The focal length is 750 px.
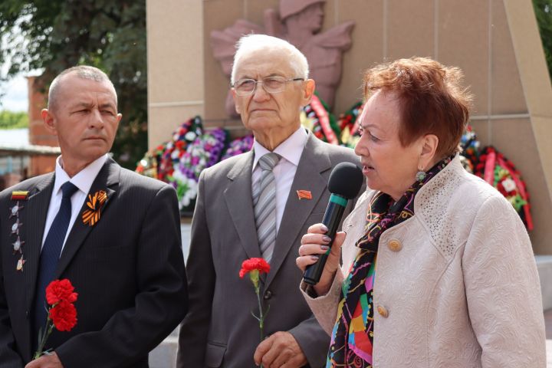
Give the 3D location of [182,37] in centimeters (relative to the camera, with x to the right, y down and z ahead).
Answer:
(-140, -217, 1114)

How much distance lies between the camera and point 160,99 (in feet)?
36.6

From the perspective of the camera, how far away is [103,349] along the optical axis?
301 centimetres

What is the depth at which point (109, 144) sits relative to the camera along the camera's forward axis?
3.38 metres

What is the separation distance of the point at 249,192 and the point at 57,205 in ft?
2.85

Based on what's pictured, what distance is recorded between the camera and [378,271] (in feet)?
7.50

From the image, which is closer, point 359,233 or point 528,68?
point 359,233

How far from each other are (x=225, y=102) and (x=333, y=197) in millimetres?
7676

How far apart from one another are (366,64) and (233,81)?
5789 millimetres

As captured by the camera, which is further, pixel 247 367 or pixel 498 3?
pixel 498 3

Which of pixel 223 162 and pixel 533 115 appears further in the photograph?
pixel 533 115

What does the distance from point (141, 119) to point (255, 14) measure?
7908 millimetres

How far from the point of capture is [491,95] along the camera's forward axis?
7.98m

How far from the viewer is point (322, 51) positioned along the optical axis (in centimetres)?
909

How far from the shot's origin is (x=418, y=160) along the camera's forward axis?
7.50 ft

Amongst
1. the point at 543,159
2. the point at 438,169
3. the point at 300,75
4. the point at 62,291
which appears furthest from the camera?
the point at 543,159

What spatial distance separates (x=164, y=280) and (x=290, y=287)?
0.54 metres

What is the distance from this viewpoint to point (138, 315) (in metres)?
3.06

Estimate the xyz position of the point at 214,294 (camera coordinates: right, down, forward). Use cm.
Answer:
(-27, 49, 330)

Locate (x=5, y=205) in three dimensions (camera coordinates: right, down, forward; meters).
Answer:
(-1.25, 0.10, 3.47)

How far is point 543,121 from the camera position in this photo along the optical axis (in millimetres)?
7891

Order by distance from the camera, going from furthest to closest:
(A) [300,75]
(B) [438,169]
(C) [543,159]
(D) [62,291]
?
(C) [543,159], (A) [300,75], (D) [62,291], (B) [438,169]

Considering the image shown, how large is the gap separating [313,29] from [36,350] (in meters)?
6.83
